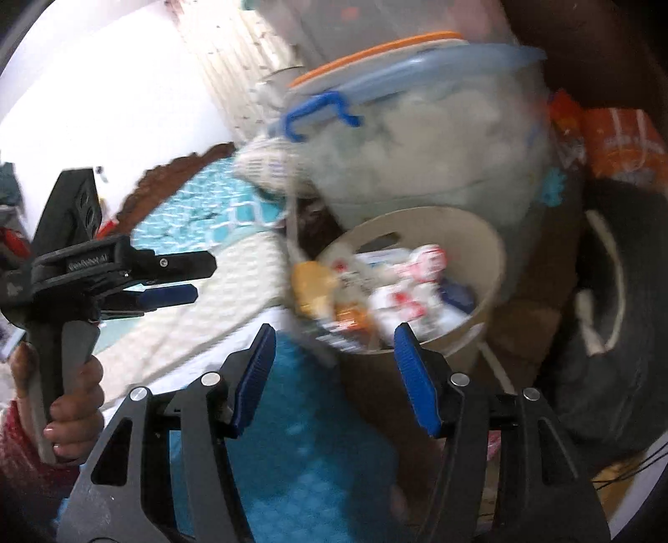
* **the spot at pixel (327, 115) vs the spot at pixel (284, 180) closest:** the spot at pixel (327, 115)
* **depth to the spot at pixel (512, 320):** 13 inches
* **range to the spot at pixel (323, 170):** 17 inches
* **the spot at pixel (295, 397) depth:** 7 inches
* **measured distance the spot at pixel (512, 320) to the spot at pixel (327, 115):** 16 inches
